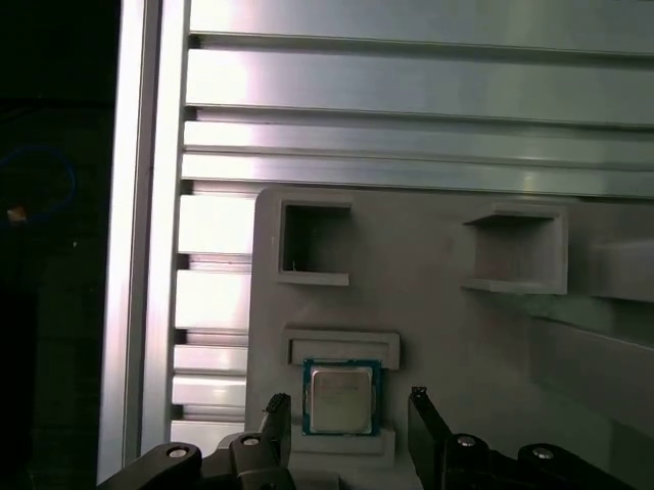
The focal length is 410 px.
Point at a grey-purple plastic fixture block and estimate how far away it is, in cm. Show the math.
Pixel: (518, 249)
Endpoints: (473, 245), (567, 250)
Span in pixels = sqrt((567 - 473)**2 + (250 - 245)**2) = 94 px
Actual span ~ 4.7 cm
Distance from the camera = focal length * actual span / span in pixels = 410 * 4.7 / 94 = 20.5 cm
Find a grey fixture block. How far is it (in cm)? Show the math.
Pixel: (302, 342)
Endpoints: (285, 345), (399, 351)
Span in pixels = sqrt((399 - 285)**2 + (351 - 345)**2) = 114 px
Actual span ~ 5.6 cm
Distance from the camera = focal length * actual span / span in pixels = 410 * 5.6 / 114 = 20.1 cm
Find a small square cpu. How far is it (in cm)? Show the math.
Pixel: (341, 398)
Endpoints: (304, 397), (379, 398)
Span in pixels = sqrt((379 - 304)**2 + (398 - 397)**2) = 75 px
Actual span ~ 3.7 cm
Distance from the camera = focal length * actual span / span in pixels = 410 * 3.7 / 75 = 20.2 cm
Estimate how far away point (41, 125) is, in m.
1.07
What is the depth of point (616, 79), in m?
0.22
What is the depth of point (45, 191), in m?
1.06
